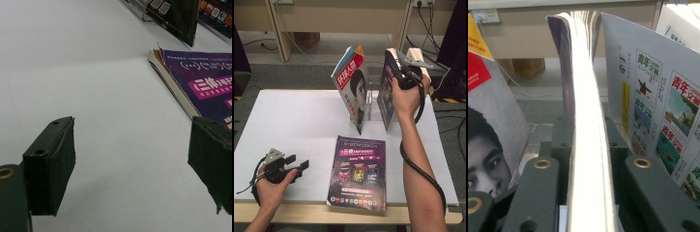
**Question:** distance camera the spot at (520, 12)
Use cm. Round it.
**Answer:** 127 cm.

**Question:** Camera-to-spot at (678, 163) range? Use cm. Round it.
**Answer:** 13 cm.

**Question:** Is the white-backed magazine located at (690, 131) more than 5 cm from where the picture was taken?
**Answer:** Yes.

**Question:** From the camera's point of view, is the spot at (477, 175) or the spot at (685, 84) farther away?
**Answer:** The spot at (477, 175).

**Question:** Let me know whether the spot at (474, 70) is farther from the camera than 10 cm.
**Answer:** Yes.

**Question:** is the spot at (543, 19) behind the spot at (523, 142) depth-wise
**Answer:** Yes.

